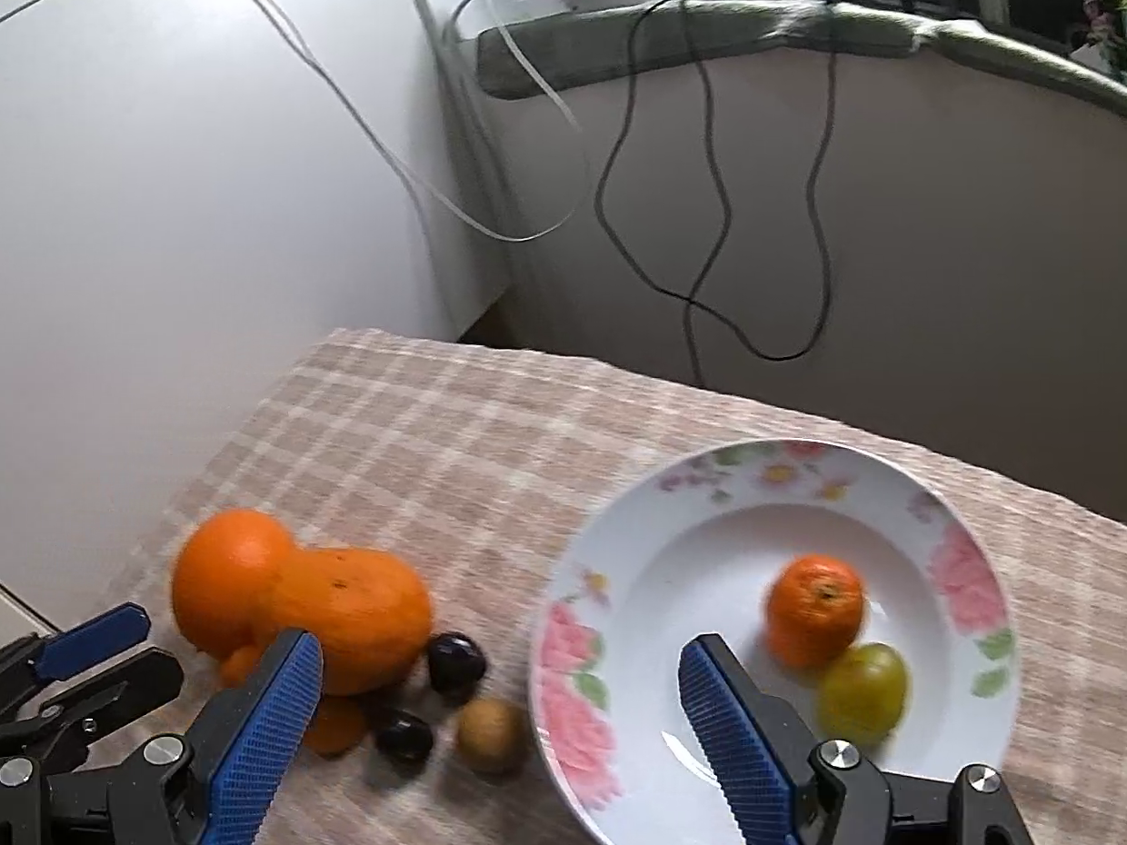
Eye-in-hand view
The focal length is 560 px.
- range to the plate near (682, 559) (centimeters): 21.3
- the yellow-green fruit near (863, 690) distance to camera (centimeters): 14.1
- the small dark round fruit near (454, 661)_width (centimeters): 2.3
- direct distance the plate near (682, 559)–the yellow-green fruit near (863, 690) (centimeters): 9.1
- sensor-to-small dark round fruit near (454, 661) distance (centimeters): 20.8
